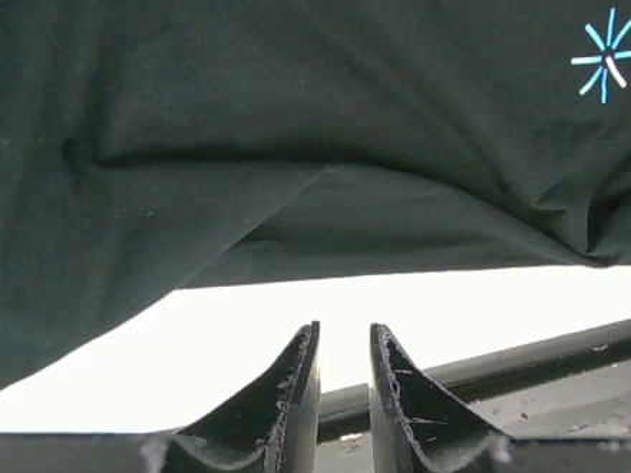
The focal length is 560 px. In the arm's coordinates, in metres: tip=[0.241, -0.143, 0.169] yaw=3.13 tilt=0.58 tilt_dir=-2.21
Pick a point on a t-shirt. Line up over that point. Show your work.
T-shirt: pixel (138, 109)
Going straight down, the gripper lands at: (242, 197)
Error right in the image ≈ -0.039 m
Error up in the image ≈ 0.041 m
Image right, in the arm's axes = (cos(yaw), sin(yaw)) = (cos(3.13), sin(3.13)) = (-1.000, 0.012)
Image up, in the arm's axes = (-sin(yaw), cos(yaw)) = (-0.012, -1.000)
Move = error right * image right + error up * image up = -0.039 * (-1.000, 0.012) + 0.041 * (-0.012, -1.000) = (0.039, -0.041) m
New position = tip + move = (0.241, -0.143) + (0.039, -0.041) = (0.280, -0.184) m
Distance to move = sqrt(0.039^2 + (-0.041)^2) = 0.057 m
Already lined up (within 0.02 m)? 0.057 >= 0.02, so no
